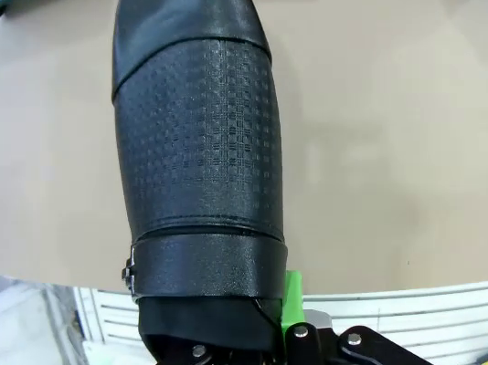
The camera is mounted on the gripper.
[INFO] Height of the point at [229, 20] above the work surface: 18.6 cm
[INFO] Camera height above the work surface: 31.0 cm
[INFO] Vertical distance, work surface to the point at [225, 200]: 20.1 cm
